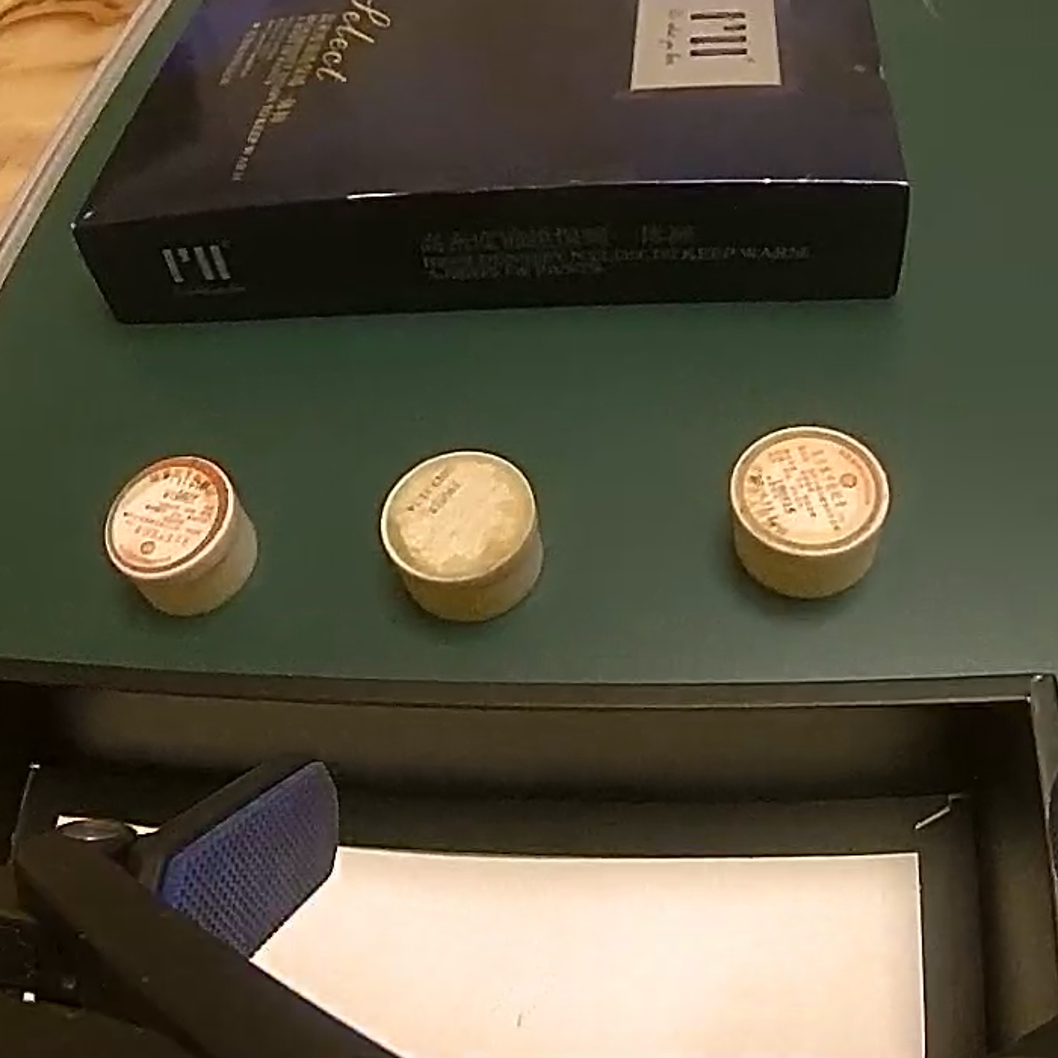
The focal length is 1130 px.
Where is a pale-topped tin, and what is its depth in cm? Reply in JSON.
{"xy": [463, 535], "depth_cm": 29.5}
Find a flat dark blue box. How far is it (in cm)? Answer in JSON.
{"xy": [510, 129], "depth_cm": 35.4}
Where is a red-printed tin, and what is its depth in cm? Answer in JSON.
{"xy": [179, 538], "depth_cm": 29.7}
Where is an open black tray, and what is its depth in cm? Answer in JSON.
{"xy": [540, 715], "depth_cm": 23.5}
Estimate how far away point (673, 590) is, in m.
0.312
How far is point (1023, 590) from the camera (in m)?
0.308
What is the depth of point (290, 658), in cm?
30.2
